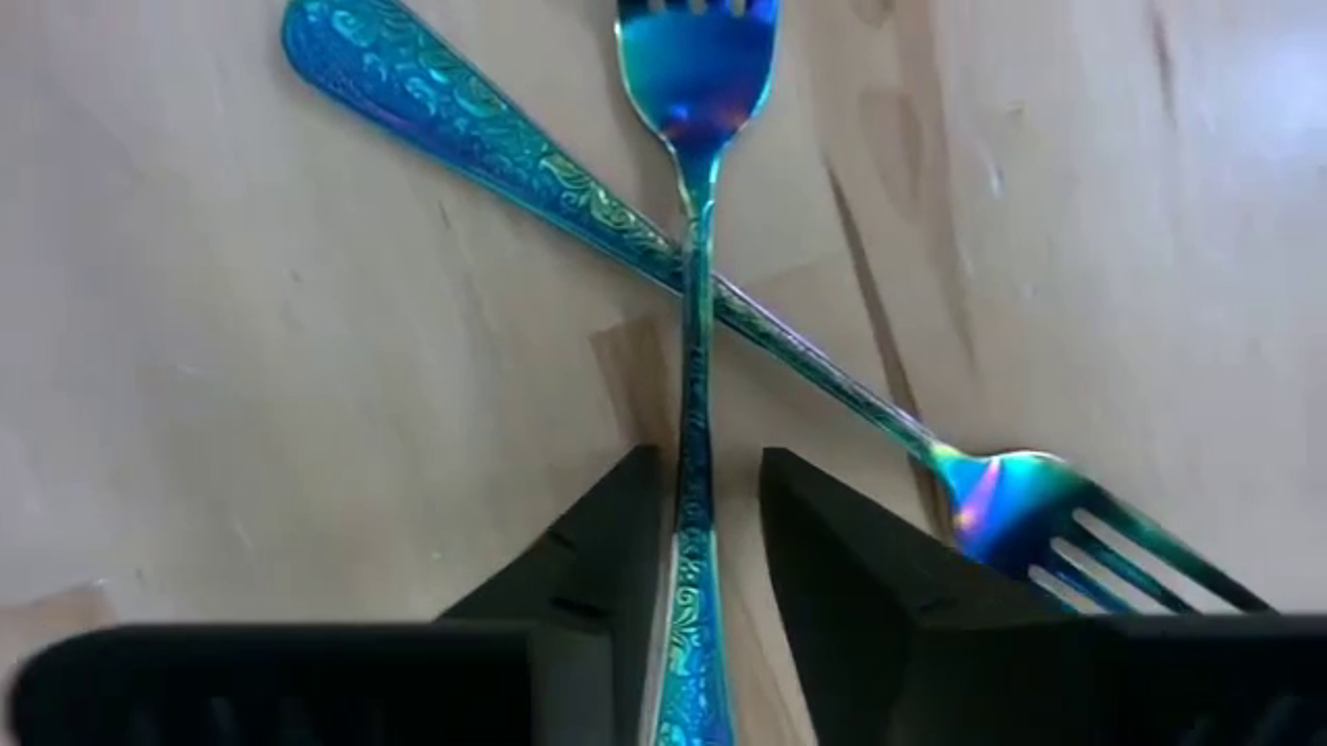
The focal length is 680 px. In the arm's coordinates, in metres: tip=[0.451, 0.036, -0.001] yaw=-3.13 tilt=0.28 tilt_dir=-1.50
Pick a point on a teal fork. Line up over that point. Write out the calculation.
Teal fork: at (693, 50)
Spot straight below the gripper: (725, 482)
Error right in the image ≈ -0.005 m
Error up in the image ≈ 0.064 m
Image right, in the arm's axes = (cos(yaw), sin(yaw)) = (cos(-3.13), sin(-3.13)) = (-1.000, -0.012)
Image up, in the arm's axes = (-sin(yaw), cos(yaw)) = (0.012, -1.000)
Move = error right * image right + error up * image up = -0.005 * (-1.000, -0.012) + 0.064 * (0.012, -1.000) = (0.006, -0.064) m
New position = tip + move = (0.451, 0.036) + (0.006, -0.064) = (0.457, -0.028) m
Distance to move = sqrt(0.006^2 + (-0.064)^2) = 0.064 m
Lined up before moving (within 0.02 m)? 0.064 >= 0.02, so no
